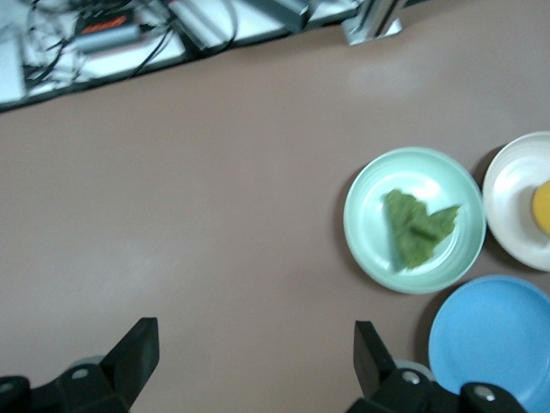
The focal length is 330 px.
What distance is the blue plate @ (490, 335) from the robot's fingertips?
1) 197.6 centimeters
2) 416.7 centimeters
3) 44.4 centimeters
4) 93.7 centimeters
3
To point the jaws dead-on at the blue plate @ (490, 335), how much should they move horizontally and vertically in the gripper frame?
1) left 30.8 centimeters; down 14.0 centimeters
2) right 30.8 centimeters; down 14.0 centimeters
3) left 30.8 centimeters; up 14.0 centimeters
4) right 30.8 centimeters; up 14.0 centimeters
2
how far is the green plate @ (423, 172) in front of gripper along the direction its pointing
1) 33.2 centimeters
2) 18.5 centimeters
1
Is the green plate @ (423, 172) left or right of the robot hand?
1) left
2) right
2
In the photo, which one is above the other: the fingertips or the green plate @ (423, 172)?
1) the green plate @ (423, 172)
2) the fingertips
1
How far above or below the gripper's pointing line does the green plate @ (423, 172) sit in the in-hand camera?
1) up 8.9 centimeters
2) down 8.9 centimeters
1
